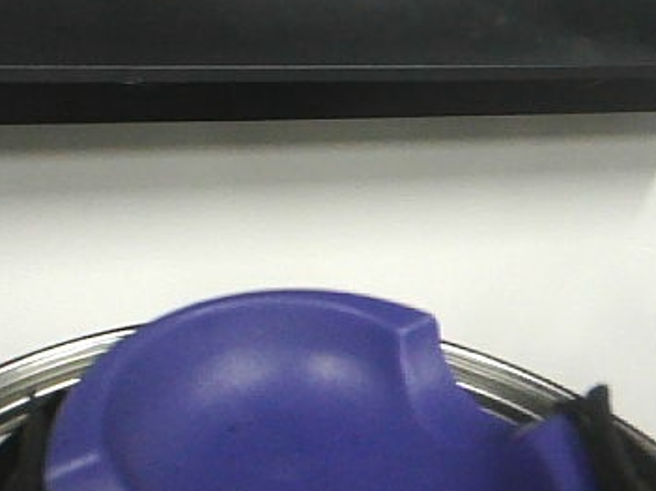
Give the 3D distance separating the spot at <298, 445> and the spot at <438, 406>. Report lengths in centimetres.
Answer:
Roughly 1.8 cm in a straight line.
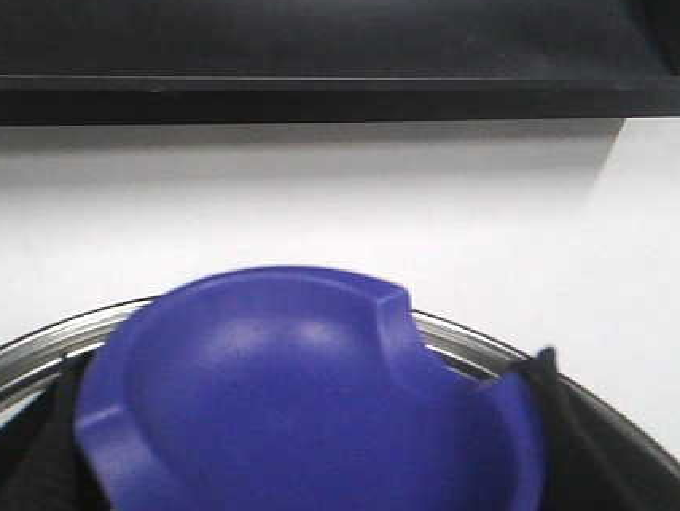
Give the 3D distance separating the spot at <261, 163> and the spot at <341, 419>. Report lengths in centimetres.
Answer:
Roughly 34.4 cm in a straight line.
